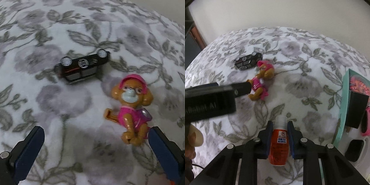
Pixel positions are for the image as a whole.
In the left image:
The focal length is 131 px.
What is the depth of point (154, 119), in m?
0.159
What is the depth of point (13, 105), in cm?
13.6
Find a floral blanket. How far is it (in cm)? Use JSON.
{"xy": [75, 19], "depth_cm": 22.2}
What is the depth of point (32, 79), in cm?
15.5
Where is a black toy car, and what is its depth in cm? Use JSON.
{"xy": [83, 69], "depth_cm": 14.4}
